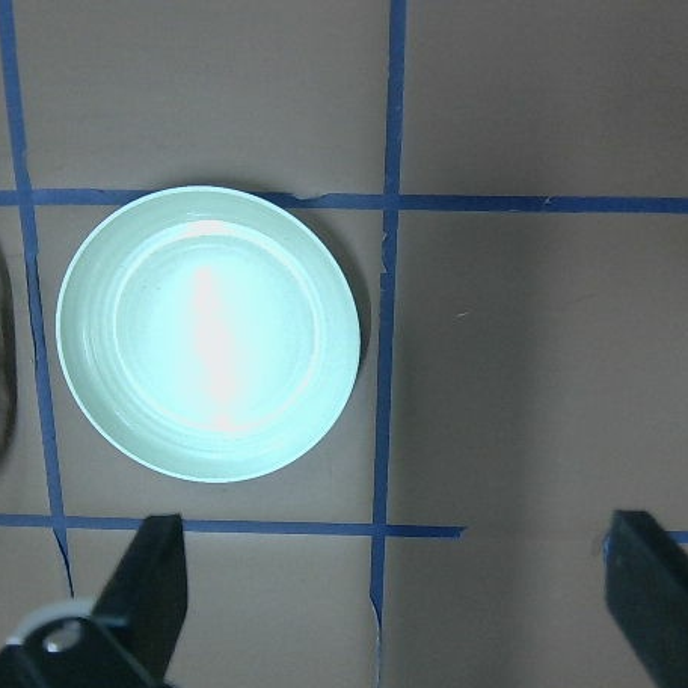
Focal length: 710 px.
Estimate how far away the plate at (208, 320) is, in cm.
46.3
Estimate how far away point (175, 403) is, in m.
0.488
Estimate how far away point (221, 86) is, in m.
0.436
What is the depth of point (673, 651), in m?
0.116
